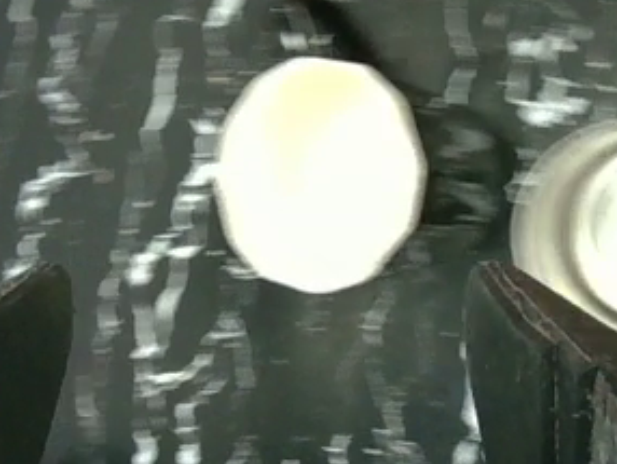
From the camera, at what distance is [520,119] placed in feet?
1.23

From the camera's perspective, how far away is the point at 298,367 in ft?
1.46

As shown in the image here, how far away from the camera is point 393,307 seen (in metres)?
0.41

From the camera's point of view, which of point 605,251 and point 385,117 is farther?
point 605,251

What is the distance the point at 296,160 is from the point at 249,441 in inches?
8.26

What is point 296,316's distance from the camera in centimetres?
44.4

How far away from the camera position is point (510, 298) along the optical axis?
0.403ft

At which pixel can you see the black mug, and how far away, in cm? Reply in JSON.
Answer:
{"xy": [467, 169], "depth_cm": 38.3}

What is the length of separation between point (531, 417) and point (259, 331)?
35.0 centimetres

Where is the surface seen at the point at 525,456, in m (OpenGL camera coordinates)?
(0.029, -0.030, -0.115)

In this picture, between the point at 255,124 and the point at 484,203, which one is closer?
the point at 255,124

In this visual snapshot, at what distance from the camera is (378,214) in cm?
28.7

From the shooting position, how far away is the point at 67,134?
53.6cm

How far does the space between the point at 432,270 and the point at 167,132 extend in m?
0.18

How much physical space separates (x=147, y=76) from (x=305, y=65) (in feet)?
0.72

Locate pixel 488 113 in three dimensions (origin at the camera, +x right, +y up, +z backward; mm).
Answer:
(82, 54, -383)

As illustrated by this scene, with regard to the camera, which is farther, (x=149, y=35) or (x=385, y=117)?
(x=149, y=35)

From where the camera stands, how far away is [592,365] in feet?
0.31
